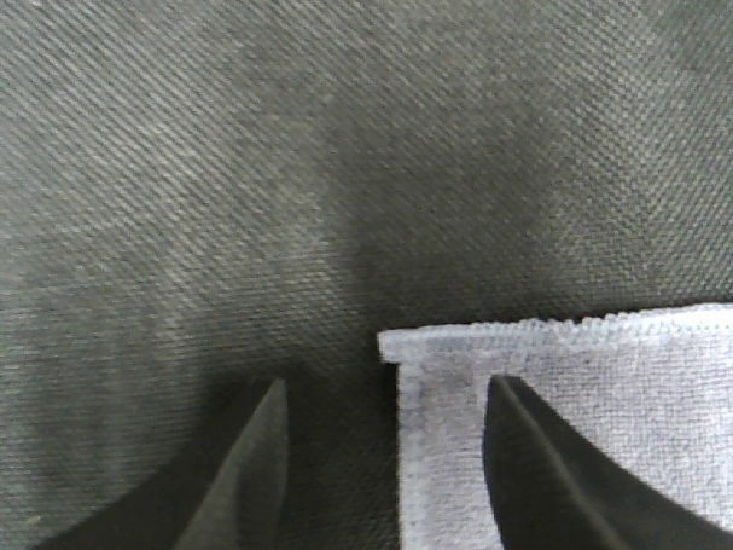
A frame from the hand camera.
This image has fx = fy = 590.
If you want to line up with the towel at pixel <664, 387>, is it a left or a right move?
Right
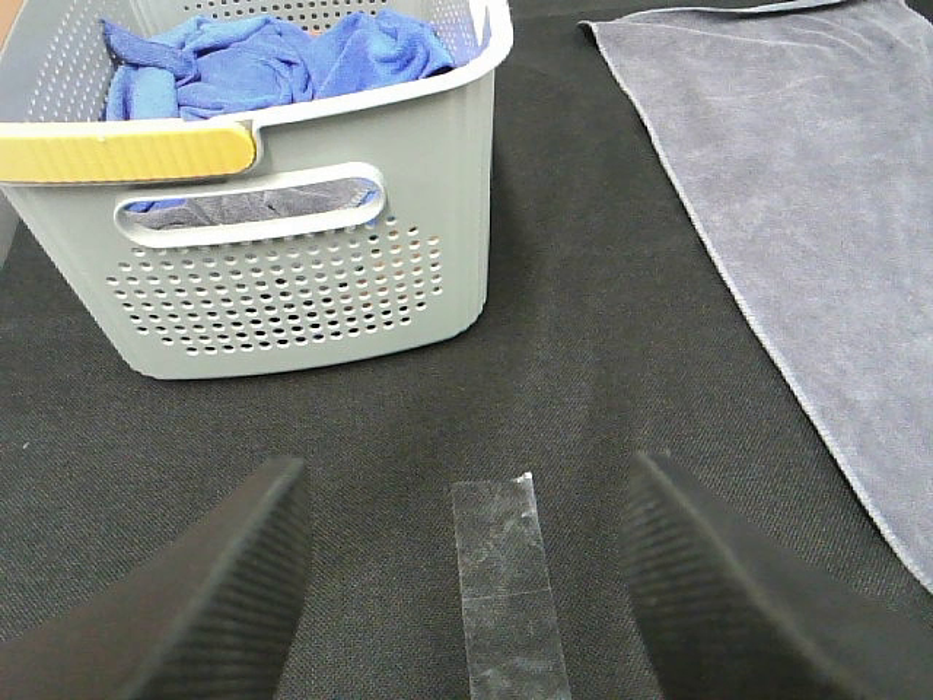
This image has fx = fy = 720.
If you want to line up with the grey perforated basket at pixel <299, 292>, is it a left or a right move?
Left
